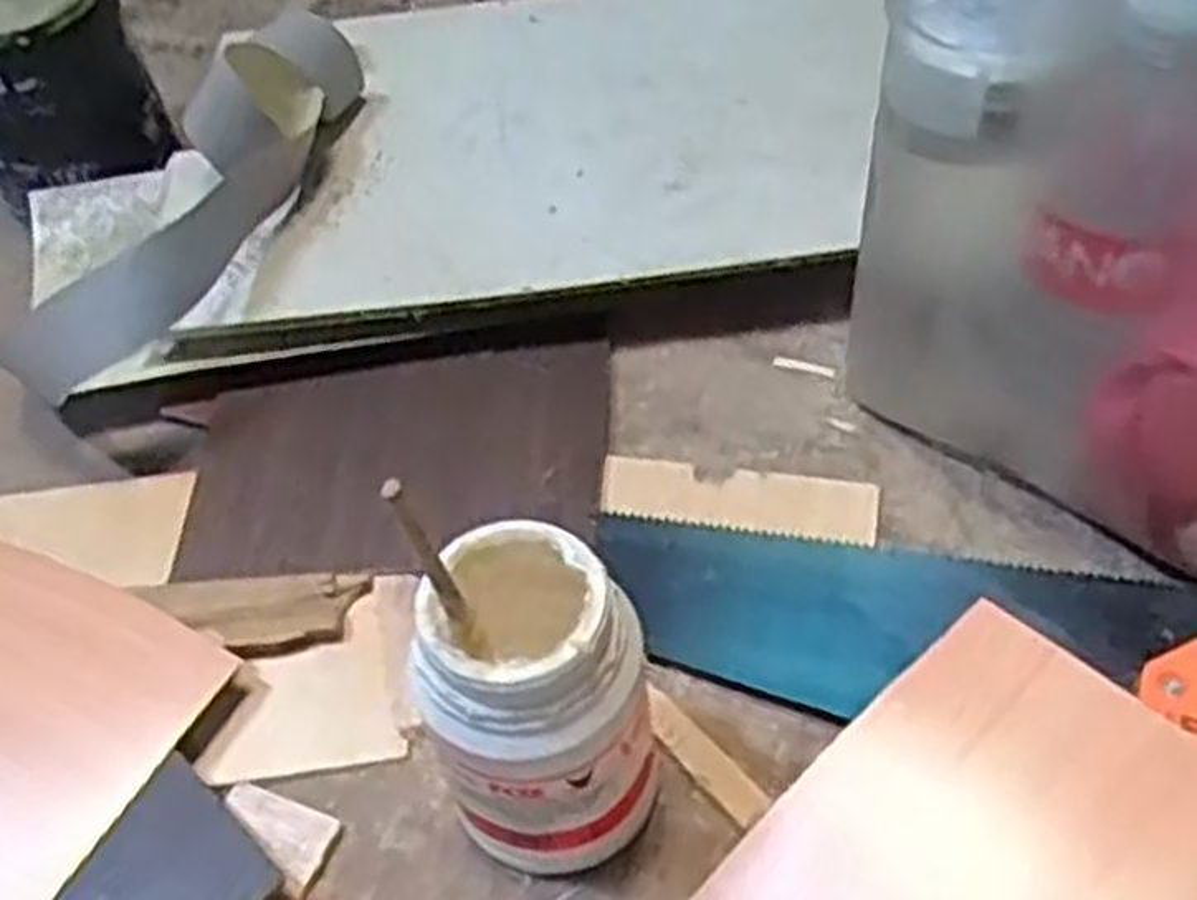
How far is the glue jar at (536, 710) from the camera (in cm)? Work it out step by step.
Edge pixels: (509, 520), (550, 875)
Real size ≈ 12.7 cm
Apparent size = sqrt((550 - 509)^2 + (875 - 520)^2) = 357 px
Focal length ≈ 1280 px
Depth = focal length * real size / apparent size = 1280 * 12.7 / 357 = 45.5 cm
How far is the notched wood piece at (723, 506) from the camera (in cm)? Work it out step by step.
Edge pixels: (601, 482), (879, 517)
Real size ≈ 12.8 cm
Apparent size = sqrt((879 - 601)^2 + (517 - 482)^2) = 280 px
Depth = focal length * real size / apparent size = 1280 * 12.8 / 280 = 58.5 cm
